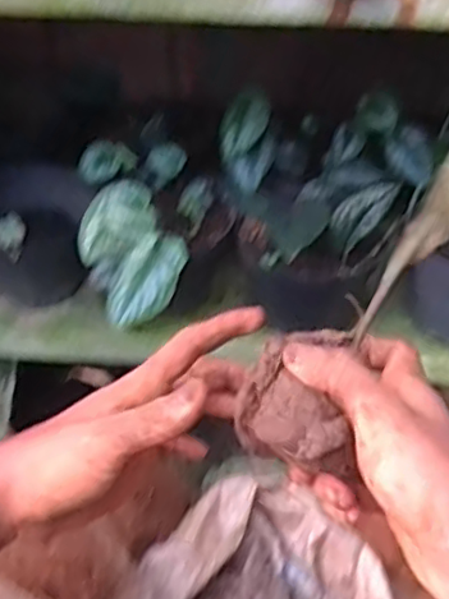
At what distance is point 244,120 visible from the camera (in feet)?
2.960

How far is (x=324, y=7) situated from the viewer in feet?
2.003

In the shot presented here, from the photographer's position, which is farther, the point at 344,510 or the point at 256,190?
the point at 256,190

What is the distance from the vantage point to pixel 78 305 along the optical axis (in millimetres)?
951

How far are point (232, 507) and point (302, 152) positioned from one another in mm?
452

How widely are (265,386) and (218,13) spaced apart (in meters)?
0.383

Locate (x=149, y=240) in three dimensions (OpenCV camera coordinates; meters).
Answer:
(-0.077, -0.060, 0.749)

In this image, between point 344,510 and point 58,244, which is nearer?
point 344,510

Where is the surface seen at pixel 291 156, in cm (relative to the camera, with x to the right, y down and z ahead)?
(8.6, -18.7, 95.8)

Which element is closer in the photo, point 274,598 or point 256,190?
point 274,598

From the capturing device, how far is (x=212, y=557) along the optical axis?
826 millimetres

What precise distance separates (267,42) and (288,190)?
1.131 feet

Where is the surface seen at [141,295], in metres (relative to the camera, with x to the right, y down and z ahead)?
(-0.079, -0.004, 0.703)

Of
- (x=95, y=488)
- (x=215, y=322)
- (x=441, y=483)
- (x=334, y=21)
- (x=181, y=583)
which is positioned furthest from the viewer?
(x=181, y=583)

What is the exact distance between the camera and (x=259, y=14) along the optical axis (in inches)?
24.81

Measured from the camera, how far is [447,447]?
35.0cm

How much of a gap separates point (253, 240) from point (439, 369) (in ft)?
0.871

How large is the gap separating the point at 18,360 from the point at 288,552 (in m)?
0.402

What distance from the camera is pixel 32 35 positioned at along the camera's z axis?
3.943 feet

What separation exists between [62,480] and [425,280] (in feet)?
2.013

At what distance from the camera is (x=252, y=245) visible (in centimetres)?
89.3

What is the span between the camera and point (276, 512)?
881 millimetres

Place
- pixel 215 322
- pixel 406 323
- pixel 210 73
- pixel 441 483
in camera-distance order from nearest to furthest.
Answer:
1. pixel 441 483
2. pixel 215 322
3. pixel 406 323
4. pixel 210 73
